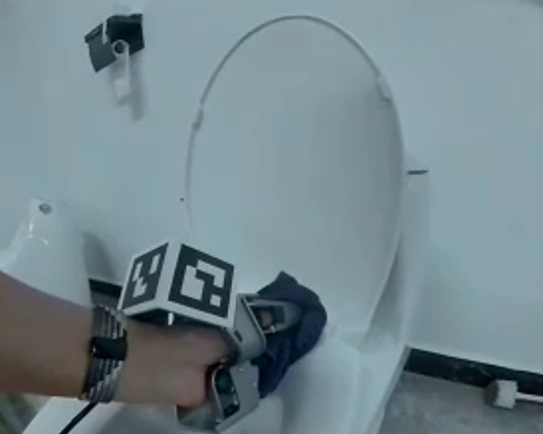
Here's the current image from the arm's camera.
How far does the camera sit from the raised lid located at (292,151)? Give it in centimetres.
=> The camera is 41.7 cm from the raised lid located at (292,151).
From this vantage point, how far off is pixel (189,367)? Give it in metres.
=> It's 0.210 m away.
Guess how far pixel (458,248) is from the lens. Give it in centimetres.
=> Roughly 60.0 cm.
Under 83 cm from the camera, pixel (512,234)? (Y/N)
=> Y.
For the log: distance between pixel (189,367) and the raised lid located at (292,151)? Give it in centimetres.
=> Straight line: 30.5 cm.
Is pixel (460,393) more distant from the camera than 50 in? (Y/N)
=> N.
